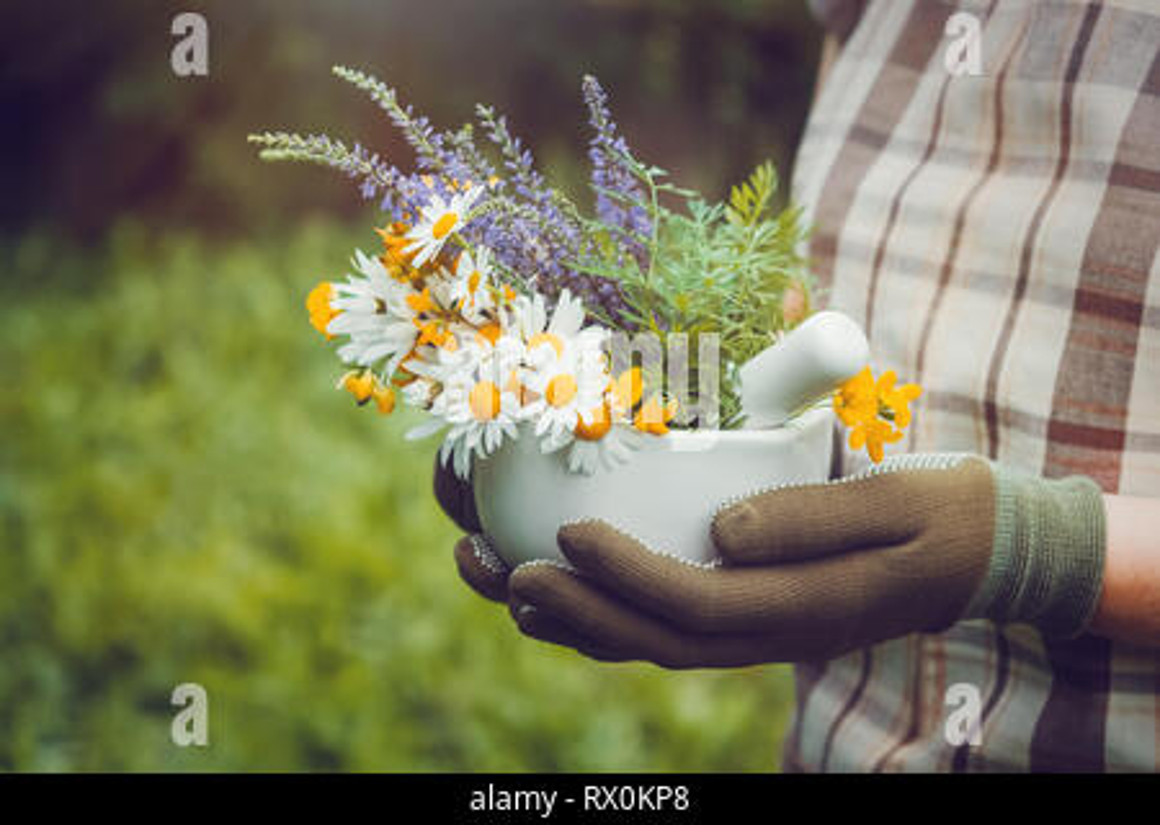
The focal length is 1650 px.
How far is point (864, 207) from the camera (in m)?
0.729
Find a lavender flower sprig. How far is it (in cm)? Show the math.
Pixel: (614, 176)
Edges: (586, 76), (640, 264)
Apparent span = √((640 - 586)² + (264 - 76)²) = 196 px
Actual span ≈ 7.1 cm
Distance from the camera = focal length × actual span / apparent span = 1650 × 7.1 / 196 = 59.8 cm
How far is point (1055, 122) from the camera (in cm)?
66.0
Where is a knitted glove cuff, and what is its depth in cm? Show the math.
Pixel: (1045, 553)
Edges: (1037, 627), (1053, 480)
Apparent span = √((1053 - 1037)² + (627 - 480)²) = 148 px
Actual span ≈ 5.3 cm
Distance from the camera = focal length × actual span / apparent span = 1650 × 5.3 / 148 = 59.1 cm
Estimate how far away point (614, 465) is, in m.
0.564
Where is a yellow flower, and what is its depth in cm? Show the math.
Pixel: (875, 411)
Edges: (872, 460), (888, 369)
Apparent span = √((888 - 872)² + (460 - 369)²) = 92 px
Actual span ≈ 3.2 cm
Distance from the camera = focal length × actual span / apparent span = 1650 × 3.2 / 92 = 57.4 cm
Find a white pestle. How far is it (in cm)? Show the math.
Pixel: (802, 367)
Edges: (743, 408), (857, 326)
Apparent span = √((857 - 743)² + (408 - 326)²) = 140 px
Actual span ≈ 4.7 cm
Distance from the camera = focal length × actual span / apparent span = 1650 × 4.7 / 140 = 55.4 cm
